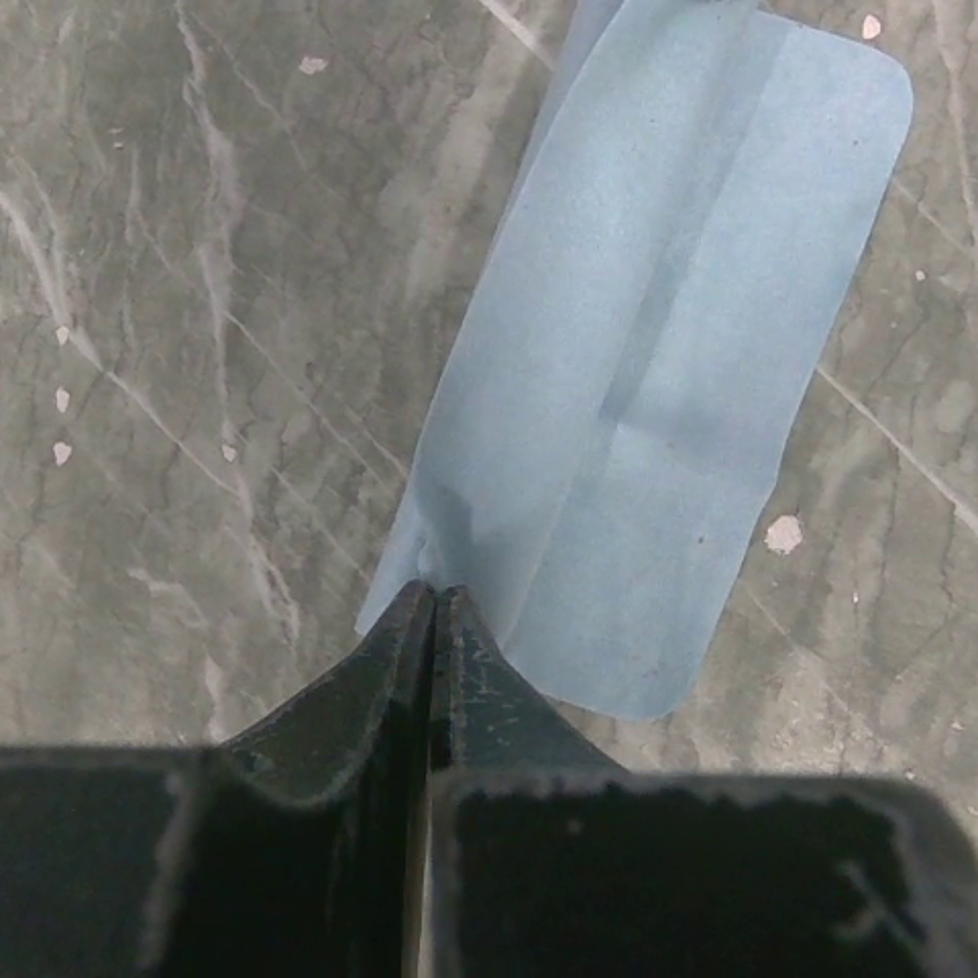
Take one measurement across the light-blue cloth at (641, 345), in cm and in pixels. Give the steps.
Actual size ≈ 6.5 cm
Edges: (479, 286), (796, 403)
Size in pixels = √((796 − 479)² + (403 − 286)²) = 338 px
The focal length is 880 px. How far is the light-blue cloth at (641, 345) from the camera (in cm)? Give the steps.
Depth = focal length × actual size ÷ size in pixels = 880 × 6.5 ÷ 338 = 16.9 cm
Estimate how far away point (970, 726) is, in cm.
16.6
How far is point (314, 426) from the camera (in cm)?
17.6
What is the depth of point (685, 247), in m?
0.169
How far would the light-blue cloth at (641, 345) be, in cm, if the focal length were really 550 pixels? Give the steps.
Depth = focal length × actual size ÷ size in pixels = 550 × 6.5 ÷ 338 = 10.6 cm
